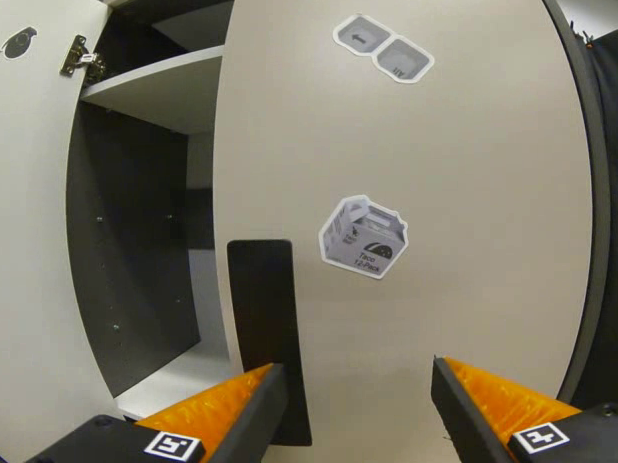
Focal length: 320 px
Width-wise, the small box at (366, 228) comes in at 1.7 in.
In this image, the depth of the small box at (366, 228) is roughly 6.7 in.
